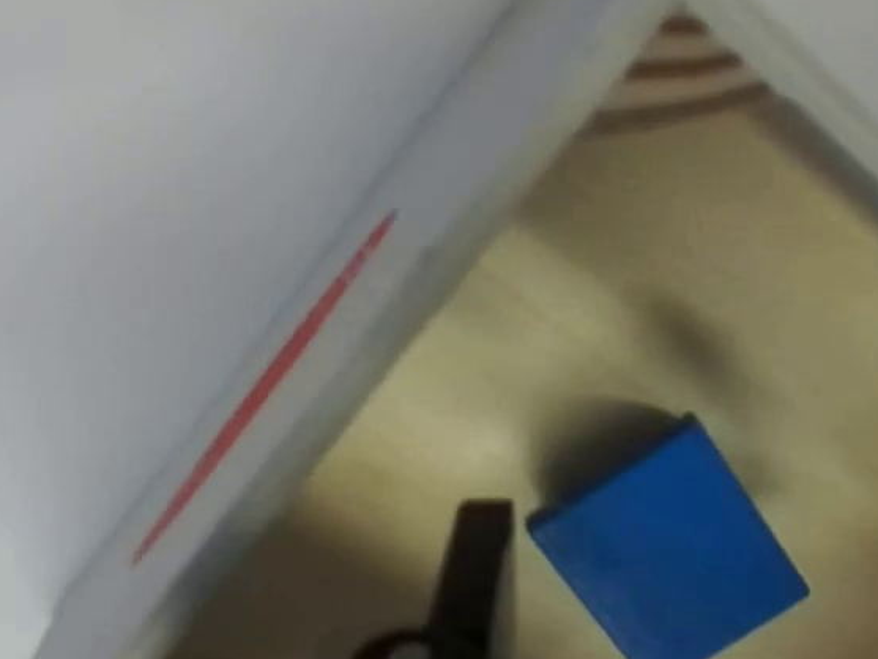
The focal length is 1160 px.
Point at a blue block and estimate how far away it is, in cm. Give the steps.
Position in the image: (673, 555)
Endpoints: (588, 611), (753, 503)
Span in the image = sqrt((753 - 588)^2 + (611 - 503)^2) = 197 px
Actual span ≈ 3.0 cm
Depth = focal length * actual span / span in the image = 1160 * 3.0 / 197 = 17.7 cm
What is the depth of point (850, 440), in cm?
19.2
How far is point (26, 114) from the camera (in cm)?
15.4
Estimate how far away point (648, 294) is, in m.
0.176
